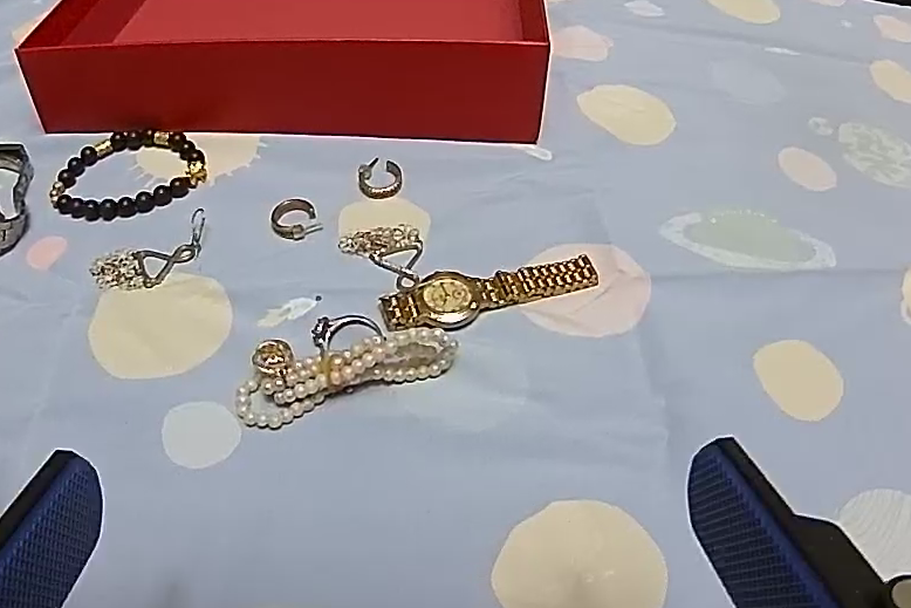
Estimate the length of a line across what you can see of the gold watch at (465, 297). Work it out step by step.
Physical size ≈ 7.8 cm
Opposite edges: (381, 308), (597, 282)
Apparent size = √((597 - 381)² + (308 - 282)²) = 218 px
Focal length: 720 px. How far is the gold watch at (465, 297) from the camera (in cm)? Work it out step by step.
Depth = focal length · physical size / apparent size = 720 · 7.8 / 218 = 25.8 cm
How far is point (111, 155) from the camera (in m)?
0.318
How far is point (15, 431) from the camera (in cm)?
21.2
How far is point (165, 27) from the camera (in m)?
0.399
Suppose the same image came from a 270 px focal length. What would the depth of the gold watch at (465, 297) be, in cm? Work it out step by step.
Depth = focal length · physical size / apparent size = 270 · 7.8 / 218 = 9.7 cm
